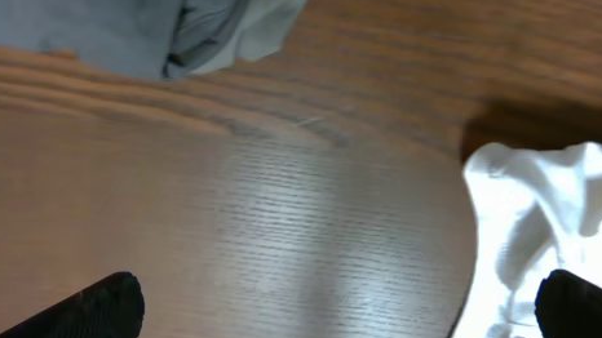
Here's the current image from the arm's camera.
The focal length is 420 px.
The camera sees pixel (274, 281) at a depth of 28.6 cm.
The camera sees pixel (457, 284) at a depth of 27.6 cm.
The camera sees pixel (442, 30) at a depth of 22.5 cm.
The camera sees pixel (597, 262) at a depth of 23.0 cm.
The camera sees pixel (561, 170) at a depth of 20.8 cm.
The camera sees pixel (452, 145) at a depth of 24.5 cm.
